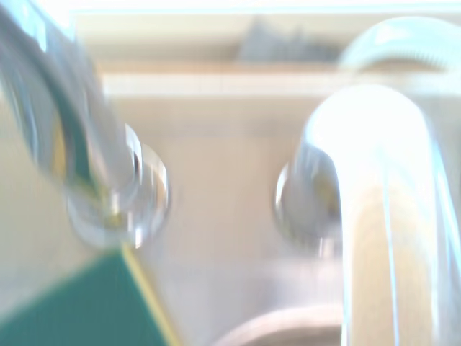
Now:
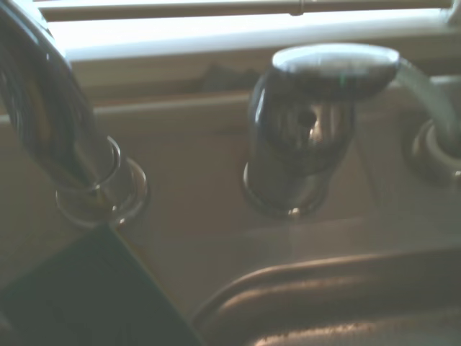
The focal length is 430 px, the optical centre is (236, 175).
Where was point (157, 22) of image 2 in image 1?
out of view
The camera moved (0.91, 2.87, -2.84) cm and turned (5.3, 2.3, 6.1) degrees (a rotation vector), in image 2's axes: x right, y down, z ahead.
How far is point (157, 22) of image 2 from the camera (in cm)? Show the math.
Same point in image 1: out of view, so can't triangulate
Depth ≈ 37.9 cm
